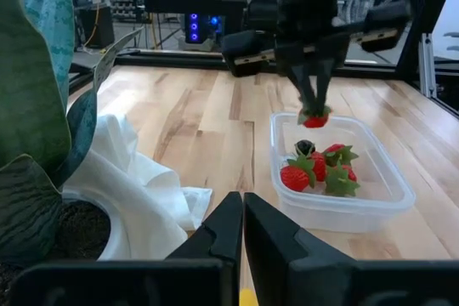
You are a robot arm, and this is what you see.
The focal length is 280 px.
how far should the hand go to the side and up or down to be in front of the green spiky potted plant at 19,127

left 0.085 m / up 0.030 m

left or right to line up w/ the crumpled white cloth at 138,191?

left

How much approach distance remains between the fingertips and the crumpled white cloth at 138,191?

0.071 m

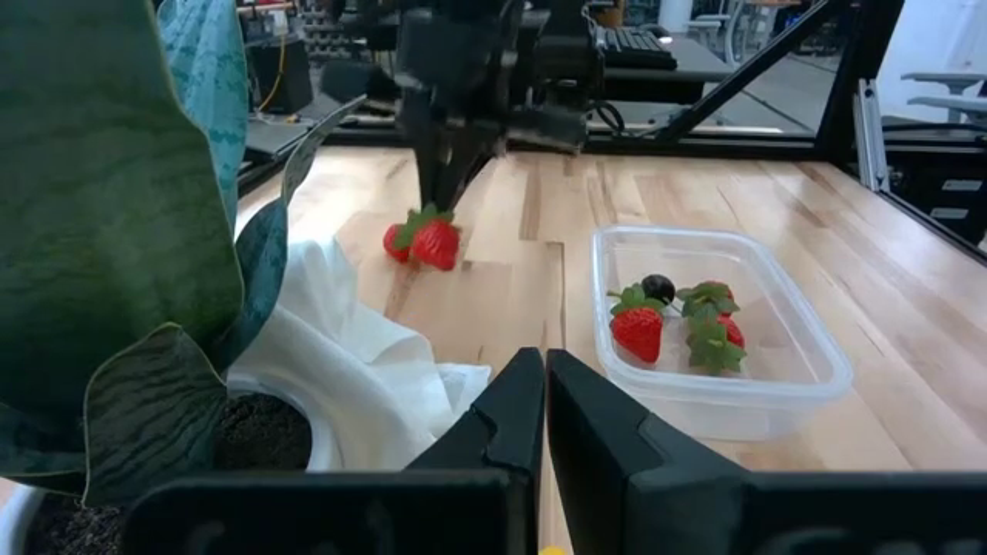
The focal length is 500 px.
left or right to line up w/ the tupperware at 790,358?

right

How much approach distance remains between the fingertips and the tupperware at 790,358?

0.172 m

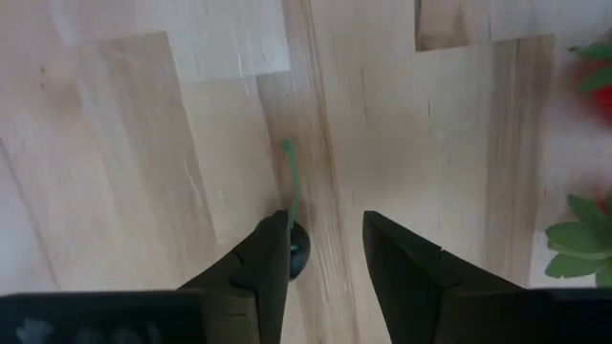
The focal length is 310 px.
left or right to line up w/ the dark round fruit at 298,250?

left

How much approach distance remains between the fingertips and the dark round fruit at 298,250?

0.011 m

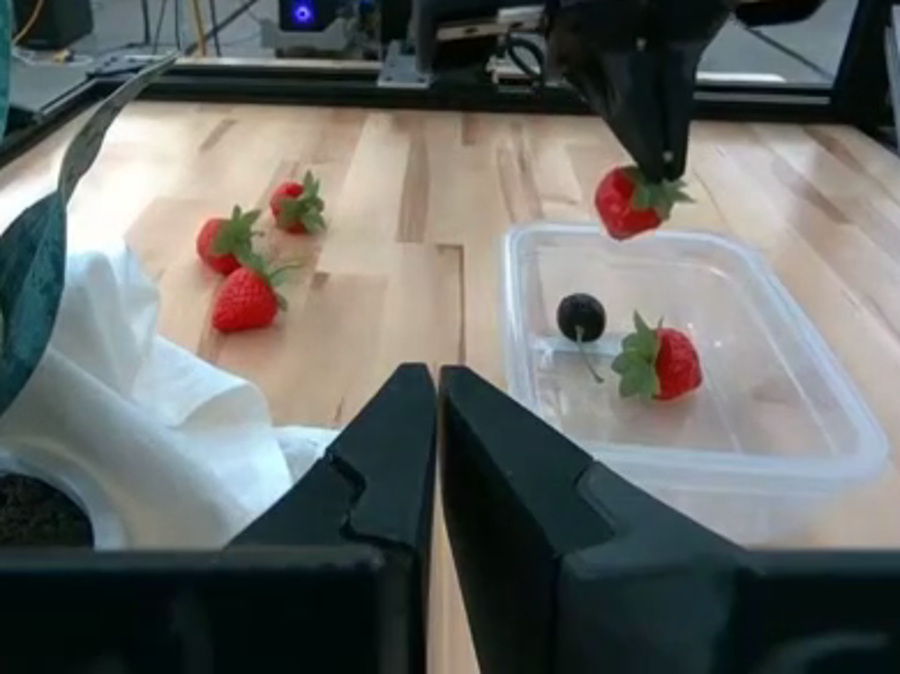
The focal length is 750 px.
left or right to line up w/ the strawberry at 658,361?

right

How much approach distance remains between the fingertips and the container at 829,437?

0.147 m

